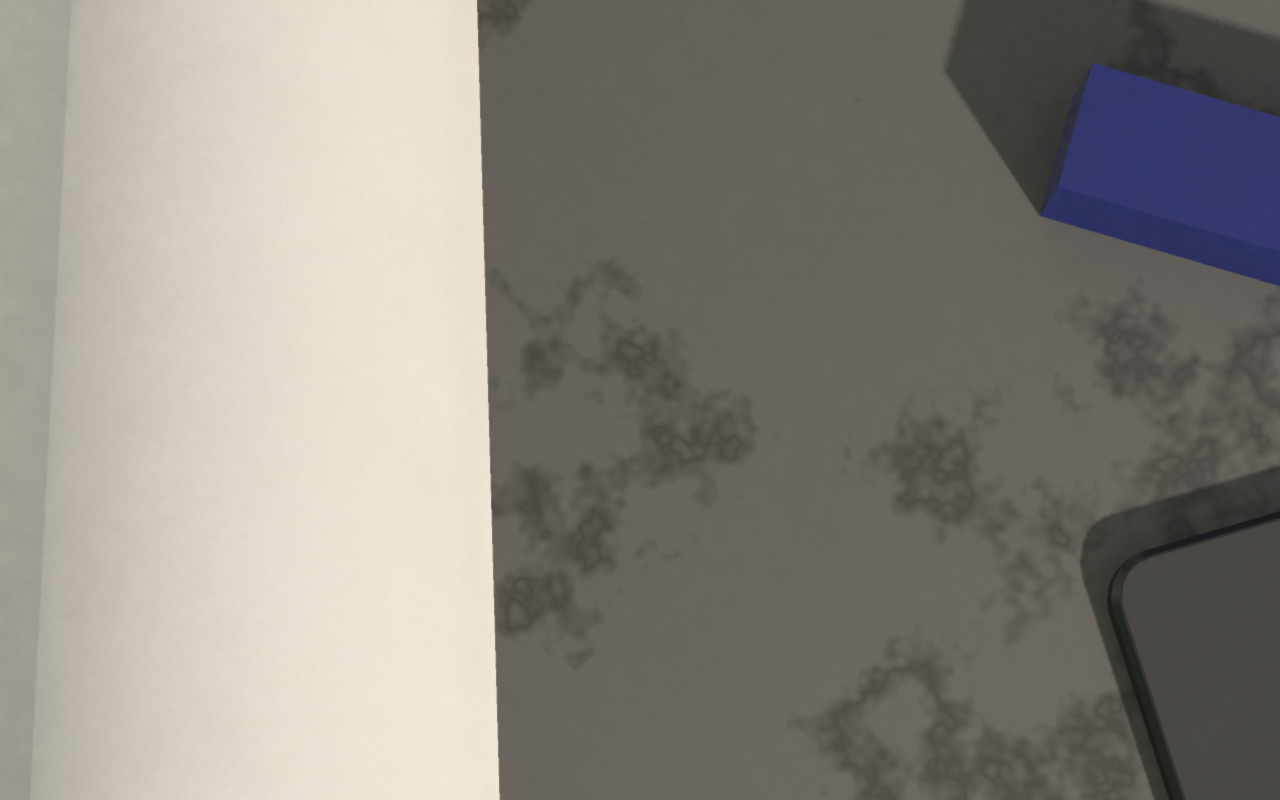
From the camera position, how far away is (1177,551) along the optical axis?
58.6 cm

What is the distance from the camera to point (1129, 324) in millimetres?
604

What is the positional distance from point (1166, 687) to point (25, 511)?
0.34 metres

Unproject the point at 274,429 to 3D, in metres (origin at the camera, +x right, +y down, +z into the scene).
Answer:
(-0.041, 0.003, 0.308)

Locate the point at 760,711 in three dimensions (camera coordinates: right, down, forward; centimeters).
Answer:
(2.6, 6.7, 58.7)

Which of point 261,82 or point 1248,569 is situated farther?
point 1248,569

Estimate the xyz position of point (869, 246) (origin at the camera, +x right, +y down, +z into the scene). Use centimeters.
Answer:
(5.1, -3.4, 60.6)

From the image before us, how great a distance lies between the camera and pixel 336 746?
29.4cm

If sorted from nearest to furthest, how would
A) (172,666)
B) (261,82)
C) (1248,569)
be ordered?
1. (172,666)
2. (261,82)
3. (1248,569)

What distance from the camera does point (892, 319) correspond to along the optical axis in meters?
0.60

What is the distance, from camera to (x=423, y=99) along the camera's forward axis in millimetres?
344

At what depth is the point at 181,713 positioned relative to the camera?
0.29 meters

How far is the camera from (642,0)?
61.6 cm

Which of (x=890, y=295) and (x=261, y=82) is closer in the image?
(x=261, y=82)

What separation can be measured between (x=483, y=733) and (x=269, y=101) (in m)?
0.08

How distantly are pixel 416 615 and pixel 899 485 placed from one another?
0.30 metres

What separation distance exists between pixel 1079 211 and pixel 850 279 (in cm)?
5.2

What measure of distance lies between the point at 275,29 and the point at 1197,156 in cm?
30.2

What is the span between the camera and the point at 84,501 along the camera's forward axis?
11.83 inches

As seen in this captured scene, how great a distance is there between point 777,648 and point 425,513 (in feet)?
0.92

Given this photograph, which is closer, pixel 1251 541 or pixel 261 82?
pixel 261 82

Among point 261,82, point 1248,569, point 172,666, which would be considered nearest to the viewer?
point 172,666

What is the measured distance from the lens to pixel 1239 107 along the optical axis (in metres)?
0.59
